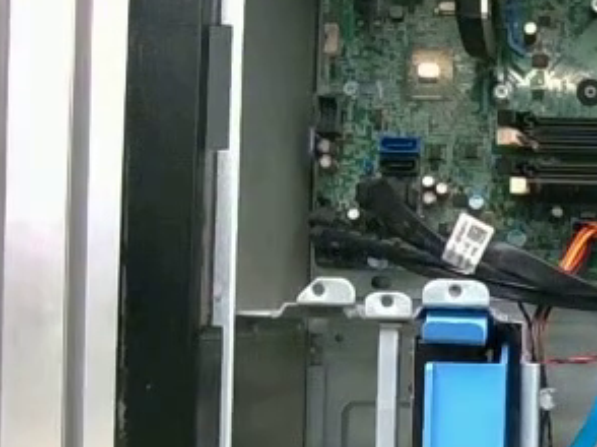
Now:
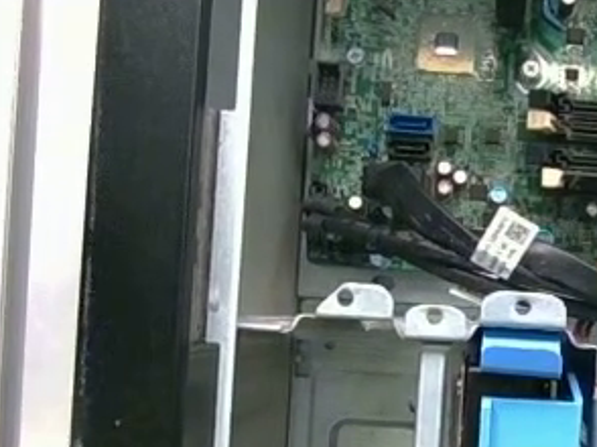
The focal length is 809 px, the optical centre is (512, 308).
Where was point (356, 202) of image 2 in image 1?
[354, 213]
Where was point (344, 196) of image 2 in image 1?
[344, 209]
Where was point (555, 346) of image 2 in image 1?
[482, 321]
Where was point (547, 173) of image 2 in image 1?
[514, 182]
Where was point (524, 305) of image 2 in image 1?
[456, 289]
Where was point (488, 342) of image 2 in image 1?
[430, 319]
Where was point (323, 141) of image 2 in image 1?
[325, 162]
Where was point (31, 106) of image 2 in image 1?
[83, 144]
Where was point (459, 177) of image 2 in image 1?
[441, 189]
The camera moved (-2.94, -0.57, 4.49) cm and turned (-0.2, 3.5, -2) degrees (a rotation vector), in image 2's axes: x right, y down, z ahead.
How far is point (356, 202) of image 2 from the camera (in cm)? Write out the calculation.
Match in image 1: (354, 213)
Lens distortion: small
Without the rotation = (354, 213) rotated by (0.2, -3.5, 2) degrees = (305, 202)
Parallax in x = 305 - 356 = -51 px
Pixels from centre = 305 - 512 = -207 px
Depth = (focal length × move right - pixels from centre × move ahead) / parallax = (809 × (-2.94) - (-207) × 4.49) / (-51) = (-2378.46 - (-929.43)) / (-51) = -1449.03 / (-51) = 28.4 cm
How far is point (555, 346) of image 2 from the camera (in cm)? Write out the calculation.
Match in image 1: (482, 321)
Lens distortion: small
Without the rotation = (482, 321) rotated by (0.2, -3.5, 2) degrees = (432, 316)
Parallax in x = 432 - 555 = -123 px
Pixels from centre = 432 - 512 = -80 px
Depth = (focal length × move right - pixels from centre × move ahead) / parallax = (809 × (-2.94) - (-80) × 4.49) / (-123) = (-2378.46 - (-359.2)) / (-123) = -2019.26 / (-123) = 16.4 cm
